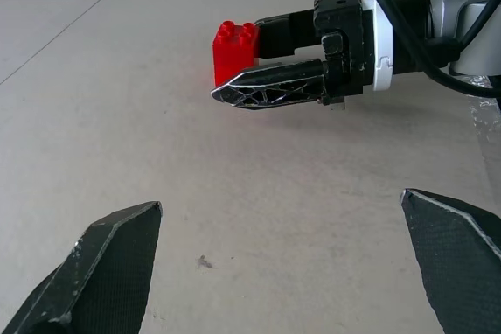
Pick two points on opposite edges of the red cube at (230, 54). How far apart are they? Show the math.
True size ≈ 2.9 cm
Opposite edges: (212, 54), (256, 54)
Size in pixels = 256 - 212 = 44 px
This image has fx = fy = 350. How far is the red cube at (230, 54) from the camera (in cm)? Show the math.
Distance = focal length · true size / size in pixels = 350 · 2.9 / 44 = 23.1 cm
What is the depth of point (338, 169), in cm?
22.0
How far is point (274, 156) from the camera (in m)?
0.230
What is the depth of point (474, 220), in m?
0.072
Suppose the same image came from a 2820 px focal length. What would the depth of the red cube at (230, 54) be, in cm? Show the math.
Distance = focal length · true size / size in pixels = 2820 · 2.9 / 44 = 185.9 cm
